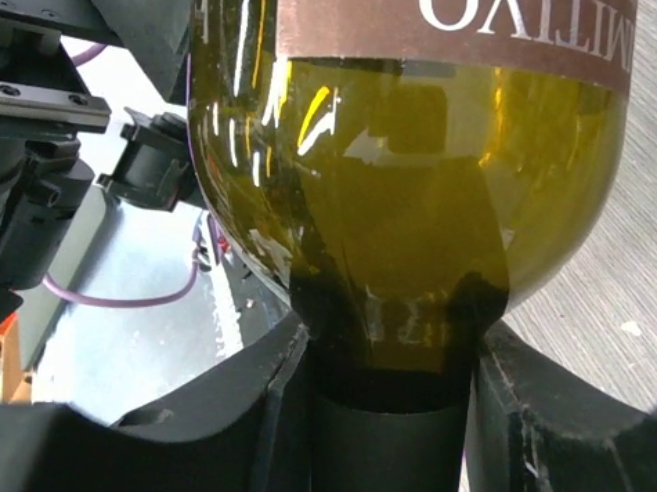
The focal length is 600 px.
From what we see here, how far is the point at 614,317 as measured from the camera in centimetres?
31.4

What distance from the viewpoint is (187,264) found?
706mm

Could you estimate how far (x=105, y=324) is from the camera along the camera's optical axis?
830mm

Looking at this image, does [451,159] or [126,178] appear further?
[126,178]

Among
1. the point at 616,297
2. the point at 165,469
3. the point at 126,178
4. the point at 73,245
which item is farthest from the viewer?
the point at 73,245

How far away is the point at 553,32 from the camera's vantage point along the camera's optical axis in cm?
7.1

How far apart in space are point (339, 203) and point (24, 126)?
5.99 inches

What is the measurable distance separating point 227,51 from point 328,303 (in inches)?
1.48

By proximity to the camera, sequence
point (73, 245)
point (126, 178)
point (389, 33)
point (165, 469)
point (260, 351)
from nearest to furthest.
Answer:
point (165, 469) < point (389, 33) < point (260, 351) < point (126, 178) < point (73, 245)

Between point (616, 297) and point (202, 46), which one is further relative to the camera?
point (616, 297)

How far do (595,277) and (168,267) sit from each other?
1.771 ft

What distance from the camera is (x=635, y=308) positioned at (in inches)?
12.03

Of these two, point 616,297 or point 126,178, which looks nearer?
point 616,297

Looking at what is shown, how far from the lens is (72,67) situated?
229mm

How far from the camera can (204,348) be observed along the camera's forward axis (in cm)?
62.7

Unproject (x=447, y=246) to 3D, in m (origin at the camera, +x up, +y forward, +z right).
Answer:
(0.000, 0.078, 0.016)

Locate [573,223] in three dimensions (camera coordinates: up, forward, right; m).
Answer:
(0.003, 0.083, 0.035)

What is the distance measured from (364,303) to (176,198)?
19.98 inches

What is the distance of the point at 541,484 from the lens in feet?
0.187

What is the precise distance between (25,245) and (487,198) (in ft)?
0.926

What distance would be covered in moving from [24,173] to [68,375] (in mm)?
664

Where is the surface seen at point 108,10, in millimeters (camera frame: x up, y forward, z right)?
(89, 233, -81)

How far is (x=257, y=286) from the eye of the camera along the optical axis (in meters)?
0.582
